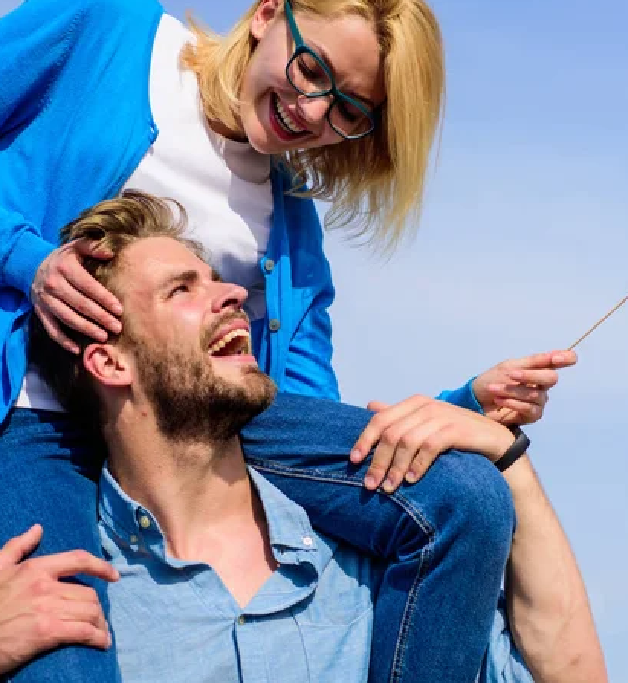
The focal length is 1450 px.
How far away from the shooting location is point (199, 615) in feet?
14.5

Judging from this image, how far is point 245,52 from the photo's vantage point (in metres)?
5.09

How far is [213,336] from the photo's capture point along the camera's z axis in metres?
4.69

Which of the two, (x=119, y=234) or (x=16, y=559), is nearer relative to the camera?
(x=16, y=559)

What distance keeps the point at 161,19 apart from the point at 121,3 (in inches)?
10.0

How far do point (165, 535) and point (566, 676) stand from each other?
133 centimetres

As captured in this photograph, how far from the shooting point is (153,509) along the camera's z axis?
4.67 metres

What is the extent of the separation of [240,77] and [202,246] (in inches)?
23.8

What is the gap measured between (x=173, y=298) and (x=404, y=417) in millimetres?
863

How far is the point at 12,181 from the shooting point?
474 cm

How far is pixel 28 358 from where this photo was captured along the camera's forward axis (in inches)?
182

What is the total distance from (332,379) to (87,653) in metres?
1.85

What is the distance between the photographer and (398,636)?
14.6ft

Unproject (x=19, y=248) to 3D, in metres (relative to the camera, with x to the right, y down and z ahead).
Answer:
(-0.90, -0.29, 4.43)

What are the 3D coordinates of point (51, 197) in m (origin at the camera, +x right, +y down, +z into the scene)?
(-0.87, -0.48, 4.79)

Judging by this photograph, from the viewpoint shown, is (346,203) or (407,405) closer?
(407,405)

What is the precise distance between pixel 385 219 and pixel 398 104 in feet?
2.04

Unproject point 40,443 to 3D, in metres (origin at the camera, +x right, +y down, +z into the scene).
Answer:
(-0.85, 0.32, 4.50)

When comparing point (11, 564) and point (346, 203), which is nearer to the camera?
point (11, 564)

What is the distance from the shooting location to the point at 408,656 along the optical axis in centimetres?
444

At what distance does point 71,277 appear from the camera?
4.39m
